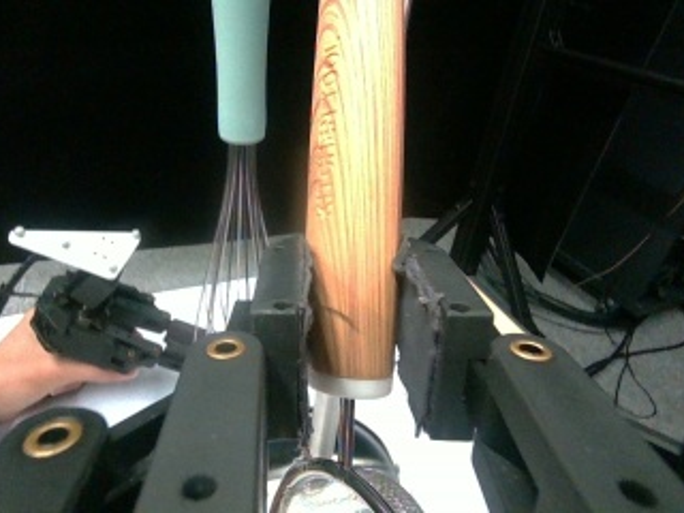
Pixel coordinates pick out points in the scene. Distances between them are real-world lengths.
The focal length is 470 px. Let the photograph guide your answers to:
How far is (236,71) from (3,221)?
50.07 inches

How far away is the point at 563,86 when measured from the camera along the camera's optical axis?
4.250ft

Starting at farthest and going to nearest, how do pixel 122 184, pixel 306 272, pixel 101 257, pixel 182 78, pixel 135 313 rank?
pixel 122 184 > pixel 182 78 > pixel 135 313 > pixel 101 257 > pixel 306 272

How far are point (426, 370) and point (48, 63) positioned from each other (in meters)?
1.18

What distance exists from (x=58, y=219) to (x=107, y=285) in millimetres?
1052

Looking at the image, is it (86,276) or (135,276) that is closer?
(86,276)

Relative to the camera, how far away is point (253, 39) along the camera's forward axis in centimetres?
18.2

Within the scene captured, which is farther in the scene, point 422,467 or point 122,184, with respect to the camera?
point 122,184

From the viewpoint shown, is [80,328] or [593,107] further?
[593,107]

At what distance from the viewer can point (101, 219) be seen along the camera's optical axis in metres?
1.24

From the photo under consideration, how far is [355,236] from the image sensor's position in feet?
0.33

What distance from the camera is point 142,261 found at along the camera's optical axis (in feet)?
4.70

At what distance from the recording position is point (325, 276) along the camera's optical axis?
0.10 m

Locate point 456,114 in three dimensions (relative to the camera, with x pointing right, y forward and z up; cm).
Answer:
(34.7, 145.5, 43.7)

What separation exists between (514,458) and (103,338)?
0.33 m

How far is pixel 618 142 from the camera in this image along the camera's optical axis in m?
1.34

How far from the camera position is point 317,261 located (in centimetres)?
10.4

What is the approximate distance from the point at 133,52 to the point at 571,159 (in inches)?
45.91

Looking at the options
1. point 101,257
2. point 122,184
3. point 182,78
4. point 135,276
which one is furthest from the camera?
point 135,276

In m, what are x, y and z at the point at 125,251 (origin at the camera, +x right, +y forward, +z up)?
(-0.166, 0.342, 0.004)

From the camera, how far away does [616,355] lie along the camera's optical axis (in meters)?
1.43

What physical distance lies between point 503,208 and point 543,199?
5.08 inches

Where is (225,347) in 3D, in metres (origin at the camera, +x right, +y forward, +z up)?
(-0.019, 0.073, -0.014)
